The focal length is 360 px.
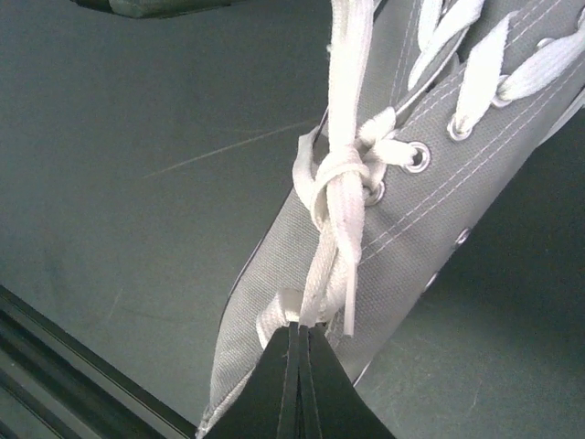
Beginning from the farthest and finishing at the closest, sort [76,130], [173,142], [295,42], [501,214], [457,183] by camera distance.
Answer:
[76,130], [173,142], [295,42], [501,214], [457,183]

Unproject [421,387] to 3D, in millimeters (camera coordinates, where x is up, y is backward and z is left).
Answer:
(-74, -157, -59)

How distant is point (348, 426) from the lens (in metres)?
0.054

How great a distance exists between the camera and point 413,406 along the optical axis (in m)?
0.158

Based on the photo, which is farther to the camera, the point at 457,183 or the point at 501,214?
the point at 501,214

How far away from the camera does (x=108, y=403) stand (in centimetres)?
21.3

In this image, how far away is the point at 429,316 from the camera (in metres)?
0.158

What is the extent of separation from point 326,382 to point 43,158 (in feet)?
0.833

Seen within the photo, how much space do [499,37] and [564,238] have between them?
86mm

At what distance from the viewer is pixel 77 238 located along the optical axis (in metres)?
0.225

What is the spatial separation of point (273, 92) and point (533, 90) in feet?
0.385

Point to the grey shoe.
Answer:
(275, 296)

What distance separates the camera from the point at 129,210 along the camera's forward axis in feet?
0.696

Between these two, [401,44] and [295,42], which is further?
[295,42]

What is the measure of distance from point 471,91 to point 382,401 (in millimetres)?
134

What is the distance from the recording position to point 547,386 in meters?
0.143

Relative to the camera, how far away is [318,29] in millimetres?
179

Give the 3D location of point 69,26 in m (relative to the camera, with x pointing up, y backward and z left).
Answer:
(0.128, -0.234, 0.145)
